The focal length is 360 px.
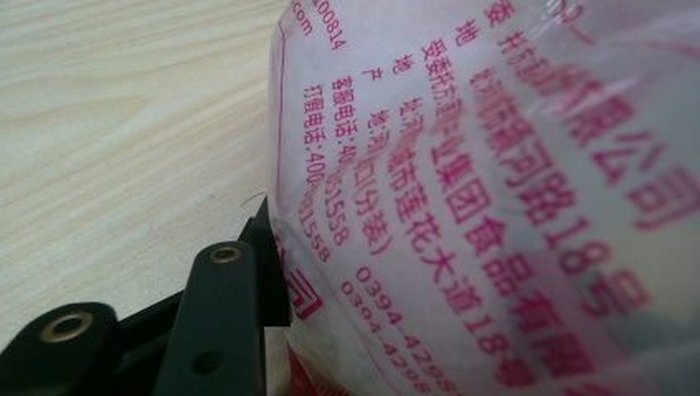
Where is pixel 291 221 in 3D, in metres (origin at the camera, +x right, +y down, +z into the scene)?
(-0.013, 0.005, 0.081)

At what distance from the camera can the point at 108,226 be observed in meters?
0.108

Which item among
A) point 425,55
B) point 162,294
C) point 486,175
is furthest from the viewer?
point 162,294

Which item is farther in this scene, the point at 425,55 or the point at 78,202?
the point at 78,202

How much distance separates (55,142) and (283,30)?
8.7 cm

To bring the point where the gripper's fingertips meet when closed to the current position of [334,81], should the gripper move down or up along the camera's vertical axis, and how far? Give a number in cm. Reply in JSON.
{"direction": "up", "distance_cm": 3.7}

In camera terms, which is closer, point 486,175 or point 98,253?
point 486,175

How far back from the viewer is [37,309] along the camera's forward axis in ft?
0.306

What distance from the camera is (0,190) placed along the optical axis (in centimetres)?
10.8

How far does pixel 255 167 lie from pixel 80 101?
0.225 ft

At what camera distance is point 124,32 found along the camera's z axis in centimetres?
15.3

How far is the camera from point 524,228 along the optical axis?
47 mm

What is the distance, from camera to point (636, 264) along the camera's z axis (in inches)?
1.61

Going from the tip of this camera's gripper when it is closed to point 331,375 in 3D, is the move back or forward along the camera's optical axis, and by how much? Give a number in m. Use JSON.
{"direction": "back", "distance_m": 0.033}

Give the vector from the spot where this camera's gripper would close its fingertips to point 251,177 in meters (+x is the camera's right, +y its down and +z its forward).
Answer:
(-0.044, -0.015, 0.014)

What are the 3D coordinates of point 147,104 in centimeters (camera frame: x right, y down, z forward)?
(-7.7, -3.5, 13.5)

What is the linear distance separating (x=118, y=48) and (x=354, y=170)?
0.136 m

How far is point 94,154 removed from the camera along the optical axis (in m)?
0.120

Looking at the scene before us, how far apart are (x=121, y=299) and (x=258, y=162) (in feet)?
0.198

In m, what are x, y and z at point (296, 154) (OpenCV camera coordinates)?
(-0.014, -0.011, 0.091)

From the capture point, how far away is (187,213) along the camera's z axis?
0.115 m

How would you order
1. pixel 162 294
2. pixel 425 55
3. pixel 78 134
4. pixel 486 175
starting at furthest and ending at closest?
pixel 78 134 → pixel 162 294 → pixel 425 55 → pixel 486 175

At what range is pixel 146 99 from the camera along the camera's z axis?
0.136 metres

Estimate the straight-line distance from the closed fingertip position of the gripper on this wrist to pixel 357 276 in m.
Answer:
0.049

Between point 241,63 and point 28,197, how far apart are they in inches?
3.58

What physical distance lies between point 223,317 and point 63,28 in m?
0.159

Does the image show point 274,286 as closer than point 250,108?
Yes
